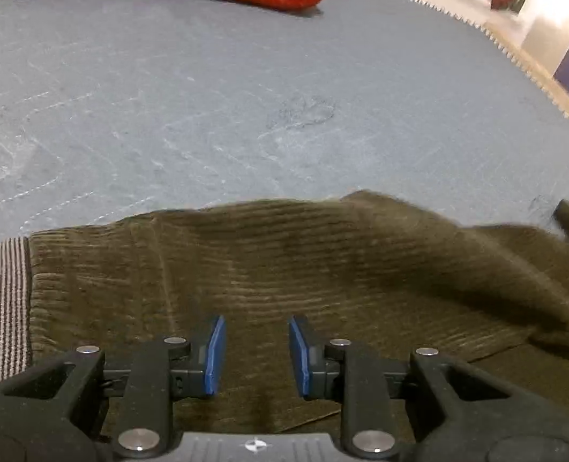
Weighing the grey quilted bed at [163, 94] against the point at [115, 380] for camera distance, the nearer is the point at [115, 380].
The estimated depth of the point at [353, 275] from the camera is 30 cm.
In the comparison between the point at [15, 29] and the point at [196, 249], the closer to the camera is the point at [196, 249].
